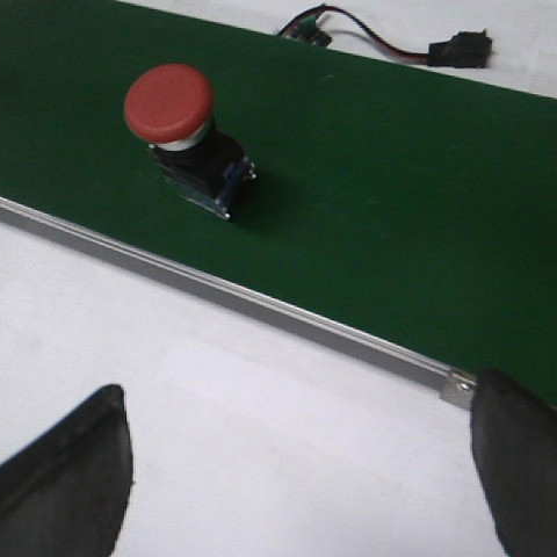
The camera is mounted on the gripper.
Calculate the tool-frame translation, excluding approach, that aligns the gripper with the red button located at (170, 101). Give it in centimetres.
left: 5.5, up: 5.1
Would the gripper still be short of the red button located at (170, 101) after advancing 11 cm in the direction it points? Return a boolean.
True
